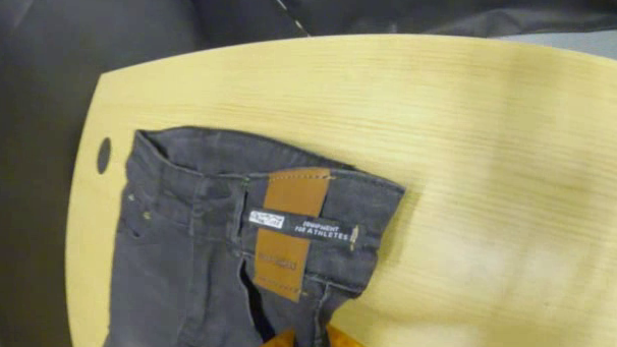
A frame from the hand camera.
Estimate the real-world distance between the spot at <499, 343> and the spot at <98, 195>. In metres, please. About 0.498 m apart.
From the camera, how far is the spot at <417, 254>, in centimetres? Roughly 17.0 cm from the viewpoint.
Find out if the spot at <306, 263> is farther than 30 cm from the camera No
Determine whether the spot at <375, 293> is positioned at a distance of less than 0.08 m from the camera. No
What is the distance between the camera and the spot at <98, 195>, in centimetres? 40.3 cm, roughly.
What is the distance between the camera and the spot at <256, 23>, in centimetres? It's about 70.4 cm away.
